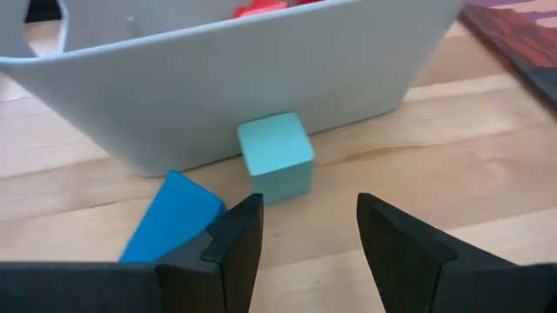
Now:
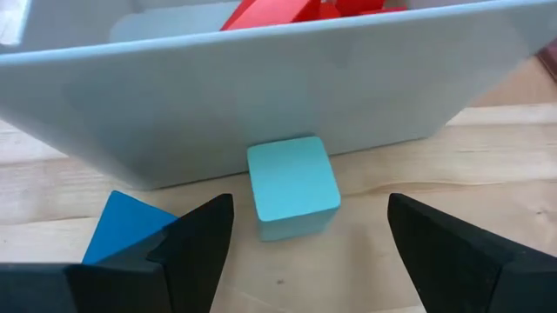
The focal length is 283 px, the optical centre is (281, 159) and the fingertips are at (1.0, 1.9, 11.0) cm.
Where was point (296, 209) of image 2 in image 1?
[279, 165]
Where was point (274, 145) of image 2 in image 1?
[259, 122]
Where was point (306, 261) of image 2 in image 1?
[296, 217]
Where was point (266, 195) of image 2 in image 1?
[256, 157]
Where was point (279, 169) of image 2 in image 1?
[264, 139]
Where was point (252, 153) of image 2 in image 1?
[241, 130]
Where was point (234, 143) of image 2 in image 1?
[227, 122]
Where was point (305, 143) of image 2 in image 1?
[284, 118]
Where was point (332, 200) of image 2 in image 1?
[306, 154]
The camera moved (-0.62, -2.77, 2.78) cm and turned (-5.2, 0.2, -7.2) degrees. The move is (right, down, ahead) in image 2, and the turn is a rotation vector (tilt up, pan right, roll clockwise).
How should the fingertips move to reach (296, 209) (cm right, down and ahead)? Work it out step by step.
In image 1: (279, 165)
Lens distortion: small
Corrected for the turn = (279, 165) rotated by (5.2, -0.2, 7.2) degrees = (279, 139)
Shift in y = 139 - 209 = -70 px
Pixels from centre = 139 - 159 = -20 px
Depth = (focal length · move down - pixels from centre · move ahead) / shift = (283 · (-2.77) - (-20) · 2.78) / (-70) = (-783.91 - (-55.6)) / (-70) = -728.31 / (-70) = 10.4 cm
Right of the camera = (x - centre x) · depth / focal length = (296 - 281) · 10.4 / 283 = 0.6 cm
Down from the camera = (y - centre y) · depth / focal length = (209 - 159) · 10.4 / 283 = 1.8 cm
From the fingertips = (right, down, depth) - fingertips = (0.6, 1.8, 10.4) - (1.0, 1.9, 11.0) = (-0.4, -0.1, -0.6) cm
Would closing now pinch that exact spot? yes
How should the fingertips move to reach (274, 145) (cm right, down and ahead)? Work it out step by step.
In image 1: (259, 122)
Lens distortion: small
Corrected for the turn = (259, 122) rotated by (5.2, -0.2, 7.2) degrees = (264, 93)
Shift in y = 93 - 145 = -52 px
Pixels from centre = 93 - 159 = -66 px
Depth = (focal length · move down - pixels from centre · move ahead) / shift = (283 · (-2.77) - (-66) · 2.78) / (-52) = (-783.91 - (-183.48)) / (-52) = -600.43 / (-52) = 11.5 cm
Right of the camera = (x - centre x) · depth / focal length = (274 - 281) · 11.5 / 283 = -0.3 cm
Down from the camera = (y - centre y) · depth / focal length = (145 - 159) · 11.5 / 283 = -0.6 cm
From the fingertips = (right, down, depth) - fingertips = (-0.3, -0.6, 11.5) - (1.0, 1.9, 11.0) = (-1.3, -2.5, 0.5) cm
Would closing now pinch that exact spot? no
